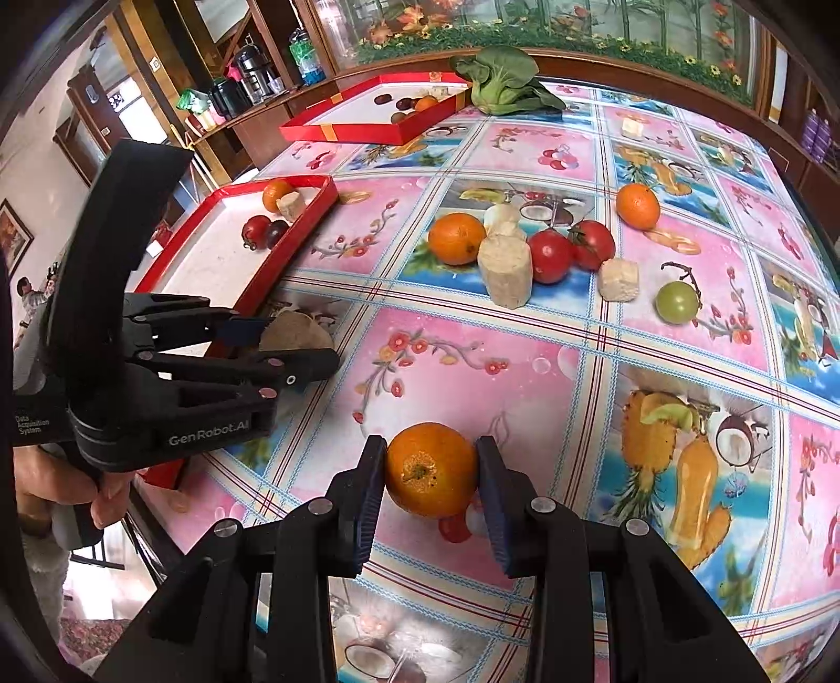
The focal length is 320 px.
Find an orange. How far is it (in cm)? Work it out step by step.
Position in the image: (430, 471)
Edge pixels: (386, 470), (476, 470)
Apparent size = 476 - 386 = 90 px
True size: about 3.0 cm
Distance from the camera = focal length * true size / apparent size = 320 * 3.0 / 90 = 10.7 cm
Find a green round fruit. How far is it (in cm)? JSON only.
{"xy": [677, 300], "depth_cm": 14.1}
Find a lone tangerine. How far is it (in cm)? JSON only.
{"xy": [638, 205], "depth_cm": 17.3}
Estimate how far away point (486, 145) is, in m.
0.285
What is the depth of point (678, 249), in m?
0.178
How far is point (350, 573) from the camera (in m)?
0.062
